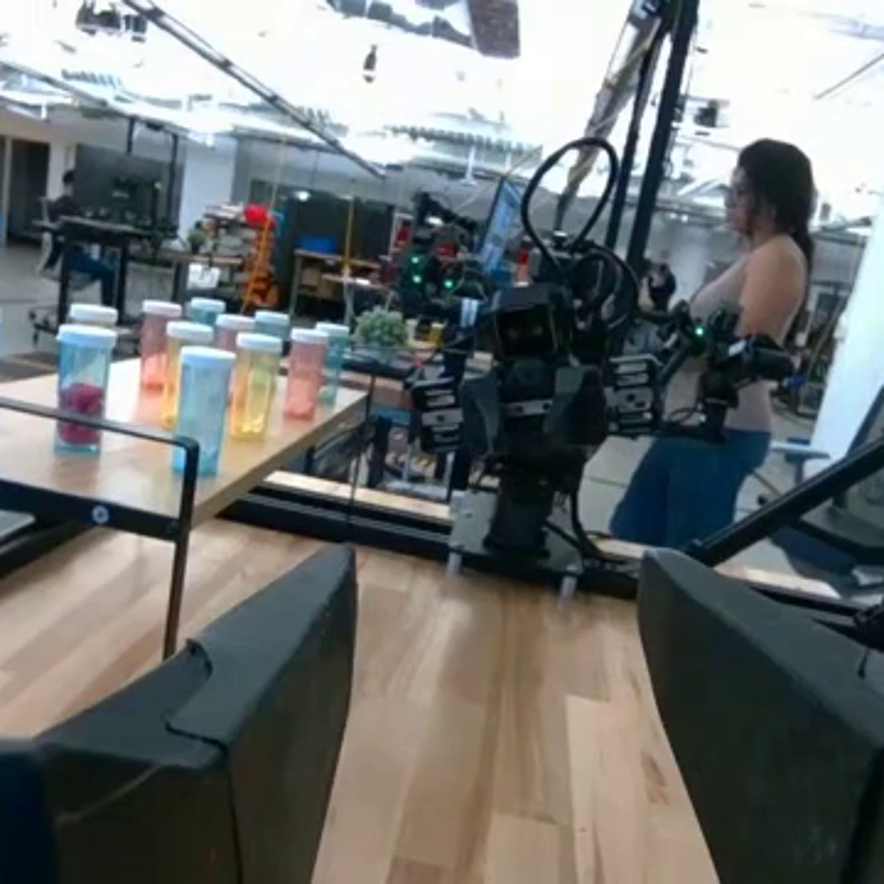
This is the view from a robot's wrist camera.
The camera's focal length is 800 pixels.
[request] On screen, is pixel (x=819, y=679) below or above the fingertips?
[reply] below
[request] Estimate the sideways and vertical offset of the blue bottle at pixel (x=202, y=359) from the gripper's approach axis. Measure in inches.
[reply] 4.8in left / 1.3in down
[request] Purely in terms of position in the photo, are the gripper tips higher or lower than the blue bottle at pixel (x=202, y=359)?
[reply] lower
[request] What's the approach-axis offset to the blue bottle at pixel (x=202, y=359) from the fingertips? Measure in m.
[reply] 0.269m
